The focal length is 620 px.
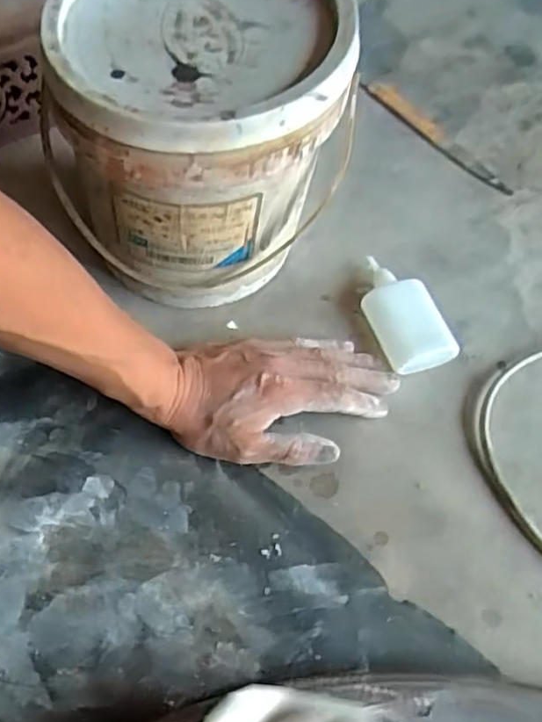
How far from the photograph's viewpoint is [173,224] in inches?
16.87

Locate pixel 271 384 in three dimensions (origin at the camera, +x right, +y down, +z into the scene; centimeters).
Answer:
(-0.1, 1.9, 43.0)

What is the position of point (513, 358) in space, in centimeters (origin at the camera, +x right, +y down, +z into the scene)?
(18.1, 0.5, 52.3)

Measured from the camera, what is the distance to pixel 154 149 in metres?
0.37

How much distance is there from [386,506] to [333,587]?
7.1 cm

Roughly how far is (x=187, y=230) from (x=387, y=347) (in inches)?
7.13

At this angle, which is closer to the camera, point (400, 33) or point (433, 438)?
point (433, 438)

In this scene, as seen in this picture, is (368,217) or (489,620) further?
(368,217)

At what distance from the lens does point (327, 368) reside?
46.5cm

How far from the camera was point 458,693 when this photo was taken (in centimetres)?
35.5

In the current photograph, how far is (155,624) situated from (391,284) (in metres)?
0.31

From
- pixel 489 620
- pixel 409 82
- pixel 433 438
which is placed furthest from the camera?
pixel 409 82

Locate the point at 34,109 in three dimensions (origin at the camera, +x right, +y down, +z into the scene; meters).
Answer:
(-0.218, -0.224, 0.579)

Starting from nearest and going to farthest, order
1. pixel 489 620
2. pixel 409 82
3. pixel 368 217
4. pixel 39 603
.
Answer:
1. pixel 39 603
2. pixel 489 620
3. pixel 368 217
4. pixel 409 82

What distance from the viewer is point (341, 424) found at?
1.541 ft

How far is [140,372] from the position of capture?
0.39 m

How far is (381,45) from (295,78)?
0.35 metres

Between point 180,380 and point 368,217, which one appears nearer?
point 180,380

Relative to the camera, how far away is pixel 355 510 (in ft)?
1.43

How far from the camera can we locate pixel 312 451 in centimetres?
43.5

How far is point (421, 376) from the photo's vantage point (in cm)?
50.2

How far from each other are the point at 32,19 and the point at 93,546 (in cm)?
43.2

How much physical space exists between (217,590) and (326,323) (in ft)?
0.76
